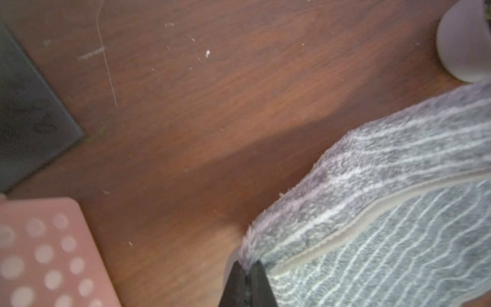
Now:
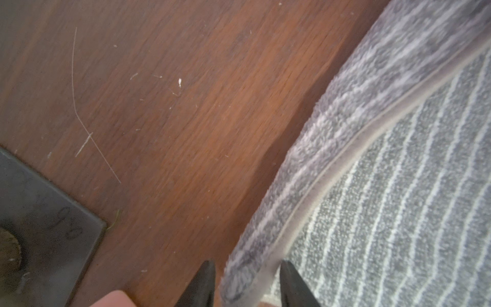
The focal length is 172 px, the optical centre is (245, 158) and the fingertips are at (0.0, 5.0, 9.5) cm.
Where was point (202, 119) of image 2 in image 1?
[214, 91]
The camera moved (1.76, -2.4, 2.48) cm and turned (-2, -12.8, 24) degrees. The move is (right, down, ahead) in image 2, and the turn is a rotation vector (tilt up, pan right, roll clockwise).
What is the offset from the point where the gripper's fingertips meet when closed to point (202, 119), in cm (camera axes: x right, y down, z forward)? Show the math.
Match in image 1: (214, 91)
Lens distortion: small, but non-square pixels can throw off triangulation
Depth ≈ 13.3 cm
Right of the camera = (x − centre x) × depth / focal length = (202 − 245) × 13.3 / 172 = -3.3 cm
Down from the camera = (y − centre y) × depth / focal length = (119 − 158) × 13.3 / 172 = -3.0 cm
Offset = (right, down, depth) − fingertips = (-3.3, -3.0, 13.3) − (0.0, 5.0, 9.5) = (-3.3, -8.0, 3.8) cm
Between the fingers? no
